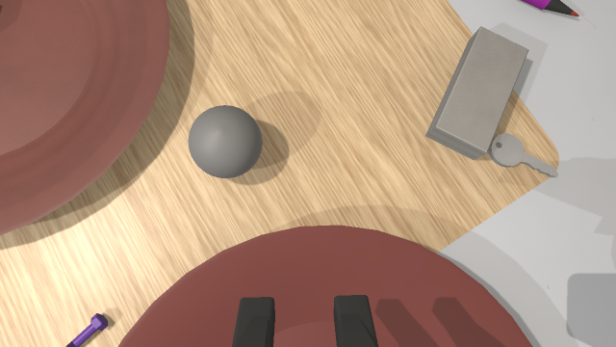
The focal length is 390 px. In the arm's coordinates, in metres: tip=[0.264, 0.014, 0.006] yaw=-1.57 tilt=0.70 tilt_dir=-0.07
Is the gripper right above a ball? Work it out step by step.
Ball: pixel (225, 142)
Where the gripper would land if it went straight down: (293, 287)
Error right in the picture ≈ -0.034 m
Error up in the picture ≈ 0.073 m
Picture right, in the arm's axes = (cos(yaw), sin(yaw)) = (cos(-1.57), sin(-1.57)) = (0.001, -1.000)
Picture up, in the arm's axes = (-sin(yaw), cos(yaw)) = (1.000, 0.001)
Move = error right * picture right + error up * picture up = -0.034 * (0.001, -1.000) + 0.073 * (1.000, 0.001) = (0.073, 0.034) m
Target = tip + move = (0.264, 0.014) + (0.073, 0.034) = (0.337, 0.048) m
Length of the move = sqrt(0.073^2 + 0.034^2) = 0.081 m
Lined up (within 0.02 m)? 0.081 >= 0.02, so no
